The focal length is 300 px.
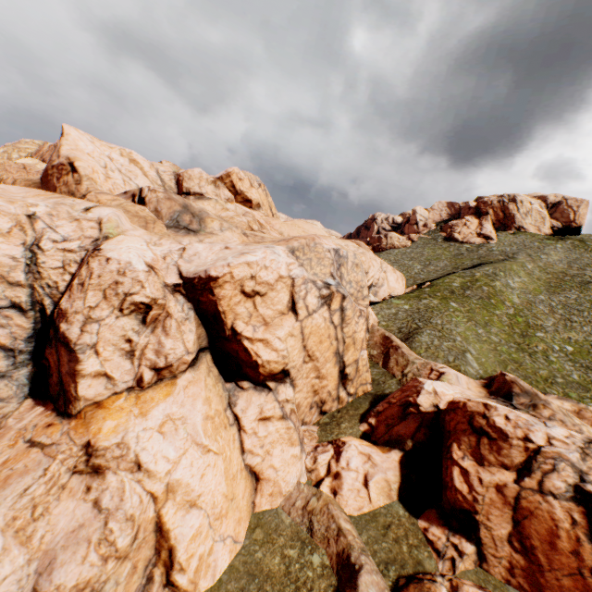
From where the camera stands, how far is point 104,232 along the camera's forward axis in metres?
22.6

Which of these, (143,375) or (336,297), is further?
(336,297)

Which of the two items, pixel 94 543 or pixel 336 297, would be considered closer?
pixel 94 543

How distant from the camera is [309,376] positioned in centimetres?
2391

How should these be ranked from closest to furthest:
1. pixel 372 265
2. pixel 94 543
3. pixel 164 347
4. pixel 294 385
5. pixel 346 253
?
pixel 94 543 → pixel 164 347 → pixel 294 385 → pixel 346 253 → pixel 372 265

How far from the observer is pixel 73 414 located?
16.7m

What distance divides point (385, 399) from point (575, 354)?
2915cm

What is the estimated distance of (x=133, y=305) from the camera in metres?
18.2

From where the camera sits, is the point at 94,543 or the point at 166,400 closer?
the point at 94,543

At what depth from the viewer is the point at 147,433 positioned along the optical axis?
1541 centimetres

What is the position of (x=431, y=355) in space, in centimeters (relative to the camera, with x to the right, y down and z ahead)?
(1568, 690, 3425)

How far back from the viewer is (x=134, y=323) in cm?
1841

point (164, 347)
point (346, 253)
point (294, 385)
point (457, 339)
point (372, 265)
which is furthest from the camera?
point (372, 265)

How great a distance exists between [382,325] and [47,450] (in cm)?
3640

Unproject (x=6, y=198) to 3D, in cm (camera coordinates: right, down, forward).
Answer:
(-1992, -670, 2033)

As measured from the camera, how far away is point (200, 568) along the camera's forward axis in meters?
14.0

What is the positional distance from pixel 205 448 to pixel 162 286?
10.6 meters

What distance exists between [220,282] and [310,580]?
16520 mm

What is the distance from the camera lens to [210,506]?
15.5 m

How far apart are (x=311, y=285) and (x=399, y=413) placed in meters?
12.7

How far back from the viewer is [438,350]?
35.0 meters

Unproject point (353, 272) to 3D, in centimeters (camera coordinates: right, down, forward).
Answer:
(568, -232, 2906)

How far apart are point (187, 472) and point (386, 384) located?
70.3 ft
